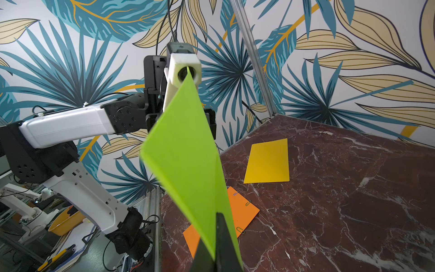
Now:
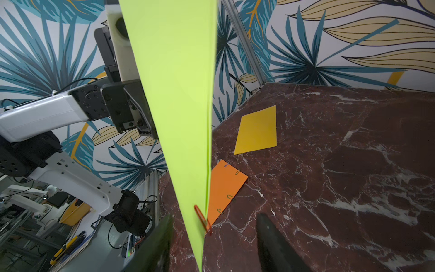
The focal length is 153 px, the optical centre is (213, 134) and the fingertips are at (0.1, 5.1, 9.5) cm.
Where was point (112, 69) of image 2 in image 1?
[150, 91]
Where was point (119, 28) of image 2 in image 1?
[180, 73]
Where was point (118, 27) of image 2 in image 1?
[180, 73]
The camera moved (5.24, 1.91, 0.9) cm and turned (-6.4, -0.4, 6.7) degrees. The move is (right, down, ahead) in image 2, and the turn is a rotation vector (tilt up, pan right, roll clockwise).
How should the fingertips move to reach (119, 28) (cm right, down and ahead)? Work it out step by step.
Match in image 1: (180, 73)
Lens distortion: small
Without the rotation = (180, 73) rotated by (6.4, 0.4, -6.7) degrees = (171, 57)
Shift in x = 171 - 119 = 52 px
Pixels from centre = 171 - 213 = -42 px
Depth = (focal length * move right - pixels from centre * move ahead) / shift = (153 * 5.24 - (-42) * 0.9) / 52 = (801.72 - (-37.8)) / 52 = 839.52 / 52 = 16.1 cm
Right of the camera ≈ -9.8 cm
Down from the camera ≈ -10.3 cm
From the fingertips = (right, down, depth) - fingertips = (-9.8, -10.3, 16.1) - (0.1, 5.1, 9.5) = (-9.9, -15.4, 6.6) cm
If I closed now, would that point be between the fingertips? no
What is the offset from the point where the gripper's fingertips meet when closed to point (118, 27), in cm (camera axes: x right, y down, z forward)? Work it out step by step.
Match in image 1: (180, 73)
Lens distortion: small
Without the rotation = (180, 73) rotated by (6.4, 0.4, -6.7) degrees = (171, 57)
Shift in x = 171 - 118 = 53 px
Pixels from centre = 171 - 213 = -42 px
Depth = (focal length * move right - pixels from centre * move ahead) / shift = (153 * 5.24 - (-42) * 0.9) / 53 = (801.72 - (-37.8)) / 53 = 839.52 / 53 = 15.8 cm
Right of the camera ≈ -9.8 cm
Down from the camera ≈ -10.3 cm
From the fingertips = (right, down, depth) - fingertips = (-9.8, -10.3, 15.8) - (0.1, 5.1, 9.5) = (-9.9, -15.4, 6.3) cm
If I closed now, would that point be between the fingertips? no
